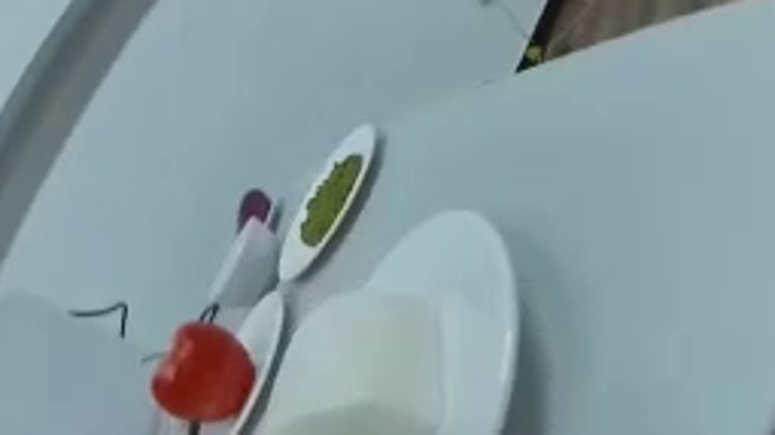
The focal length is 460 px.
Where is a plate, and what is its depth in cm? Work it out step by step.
Pixel: (299, 260)
Edges: (284, 281), (370, 127)
Apparent span = √((370 − 284)² + (281 − 127)²) = 176 px
Real span ≈ 15.2 cm
Distance = focal length × real span / apparent span = 460 × 15.2 / 176 = 39.7 cm
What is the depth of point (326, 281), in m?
0.329
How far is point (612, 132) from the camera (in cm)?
15.6
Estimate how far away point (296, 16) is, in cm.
138.1
